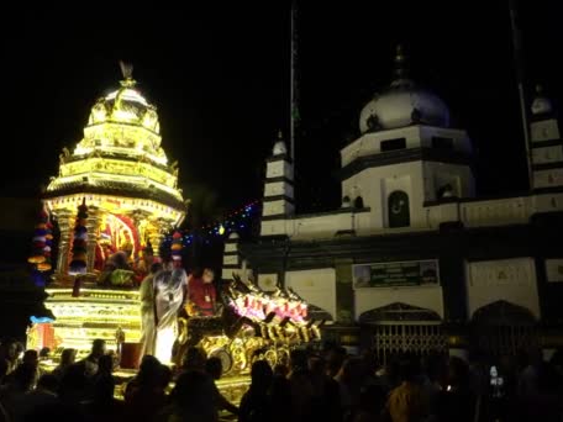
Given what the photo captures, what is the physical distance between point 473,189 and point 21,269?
77.6 feet

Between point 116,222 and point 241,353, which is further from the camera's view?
point 116,222

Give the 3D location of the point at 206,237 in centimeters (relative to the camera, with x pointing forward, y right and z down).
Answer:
(2931, -449, 160)

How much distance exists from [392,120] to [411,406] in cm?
2060

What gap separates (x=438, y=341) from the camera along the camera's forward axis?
19707mm

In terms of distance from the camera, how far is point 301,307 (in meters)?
12.2

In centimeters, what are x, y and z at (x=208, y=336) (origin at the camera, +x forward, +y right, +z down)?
(860, -130, 221)

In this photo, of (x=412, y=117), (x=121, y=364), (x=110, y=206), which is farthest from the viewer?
(x=412, y=117)

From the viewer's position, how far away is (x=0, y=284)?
2560 cm

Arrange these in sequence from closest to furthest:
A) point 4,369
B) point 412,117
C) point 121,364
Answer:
1. point 4,369
2. point 121,364
3. point 412,117

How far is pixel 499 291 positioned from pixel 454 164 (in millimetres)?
6187

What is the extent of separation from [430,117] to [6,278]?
23.5m

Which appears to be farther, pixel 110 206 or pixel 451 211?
pixel 451 211

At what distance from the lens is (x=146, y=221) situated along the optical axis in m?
12.0

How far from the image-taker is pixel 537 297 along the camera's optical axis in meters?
18.5

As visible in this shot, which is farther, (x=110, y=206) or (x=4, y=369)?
(x=110, y=206)

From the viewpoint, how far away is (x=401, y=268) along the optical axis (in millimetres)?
20826

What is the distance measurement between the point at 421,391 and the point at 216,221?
23893 mm

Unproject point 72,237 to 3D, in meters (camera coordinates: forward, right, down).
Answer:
(10.96, -4.78, 0.61)

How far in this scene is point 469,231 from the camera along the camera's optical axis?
65.1 feet

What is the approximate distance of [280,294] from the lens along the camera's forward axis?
37.9 feet

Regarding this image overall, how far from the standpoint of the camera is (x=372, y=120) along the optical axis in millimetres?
24139

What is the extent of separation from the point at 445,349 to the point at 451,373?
14738mm
